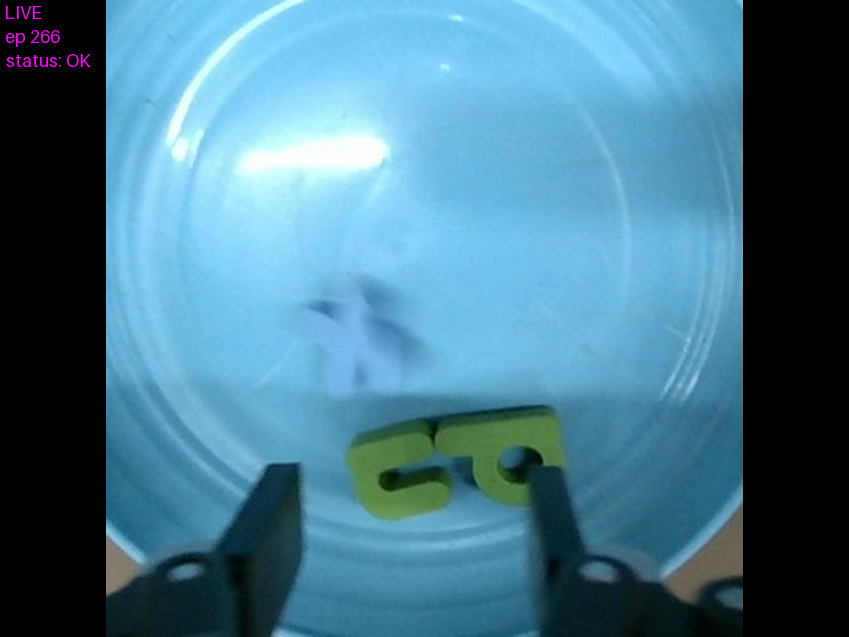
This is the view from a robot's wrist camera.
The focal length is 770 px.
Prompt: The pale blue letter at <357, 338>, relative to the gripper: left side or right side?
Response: left

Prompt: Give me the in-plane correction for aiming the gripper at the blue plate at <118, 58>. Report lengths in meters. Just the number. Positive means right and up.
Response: -0.072, 0.105

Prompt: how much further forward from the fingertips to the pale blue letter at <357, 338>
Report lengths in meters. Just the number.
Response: 0.039

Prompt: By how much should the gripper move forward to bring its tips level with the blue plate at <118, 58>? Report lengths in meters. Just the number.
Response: 0.030

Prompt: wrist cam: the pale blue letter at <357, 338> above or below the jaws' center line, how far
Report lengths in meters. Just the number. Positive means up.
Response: 0.034

